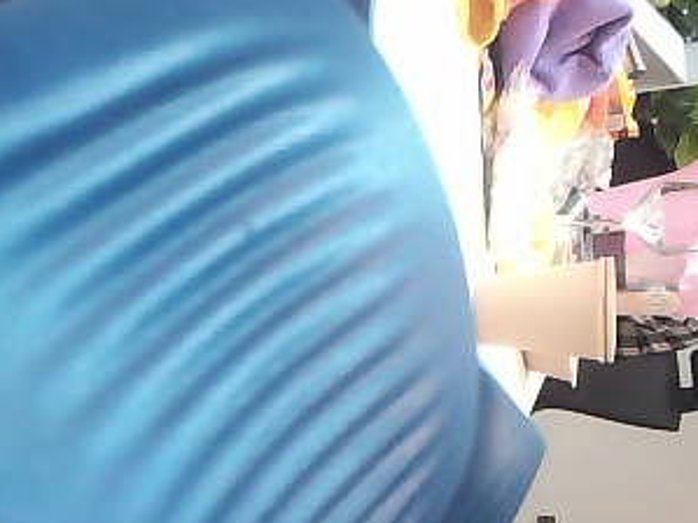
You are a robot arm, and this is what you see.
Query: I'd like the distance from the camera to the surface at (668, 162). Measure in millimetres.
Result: 1605 millimetres.
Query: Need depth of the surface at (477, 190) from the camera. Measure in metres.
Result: 0.832 metres.
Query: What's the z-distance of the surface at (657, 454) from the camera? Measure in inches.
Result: 165.8 inches.
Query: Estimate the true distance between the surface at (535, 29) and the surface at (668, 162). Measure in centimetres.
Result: 78.4 centimetres.
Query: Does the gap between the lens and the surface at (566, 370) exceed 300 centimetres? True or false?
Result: False.
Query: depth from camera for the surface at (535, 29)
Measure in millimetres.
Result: 889 millimetres.
